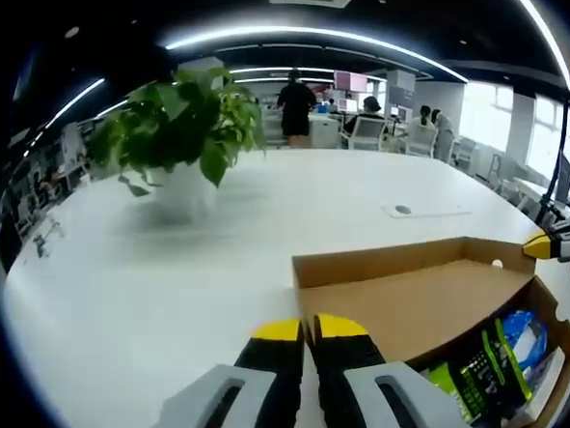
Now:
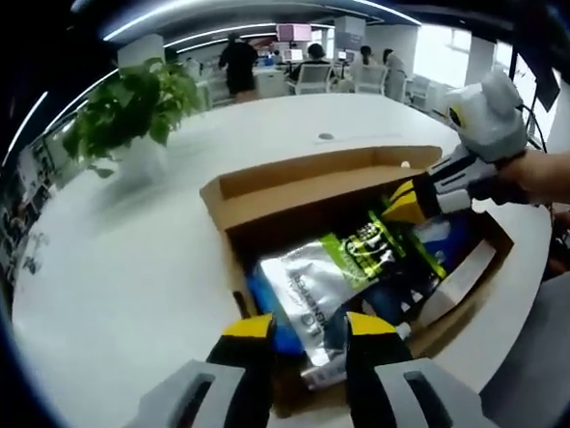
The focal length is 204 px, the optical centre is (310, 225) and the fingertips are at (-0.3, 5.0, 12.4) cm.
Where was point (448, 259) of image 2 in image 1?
[533, 375]
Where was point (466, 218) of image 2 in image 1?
[549, 327]
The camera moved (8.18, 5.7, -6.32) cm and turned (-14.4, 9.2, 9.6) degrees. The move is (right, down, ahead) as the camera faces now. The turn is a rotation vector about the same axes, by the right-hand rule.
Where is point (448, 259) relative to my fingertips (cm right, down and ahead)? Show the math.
Match in image 1: (533, 375)
Lens distortion: too large to triangulate
Estimated depth ≈ 19.1 cm
Right of the camera ≈ 15.7 cm
Down from the camera ≈ 3.9 cm
Offset = (right, down, depth) − fingertips = (15.7, 3.9, 19.1) − (-0.3, 5.0, 12.4) = (16.0, -1.1, 6.7) cm
Between the fingers? no
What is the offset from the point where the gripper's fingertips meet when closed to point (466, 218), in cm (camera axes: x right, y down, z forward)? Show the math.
Match in image 1: (549, 327)
Lens distortion: too large to triangulate
Estimated depth ≈ 21.9 cm
Right of the camera ≈ 21.3 cm
Down from the camera ≈ -0.9 cm
Offset = (right, down, depth) − fingertips = (21.3, -0.9, 21.9) − (-0.3, 5.0, 12.4) = (21.6, -5.9, 9.5) cm
Between the fingers? no
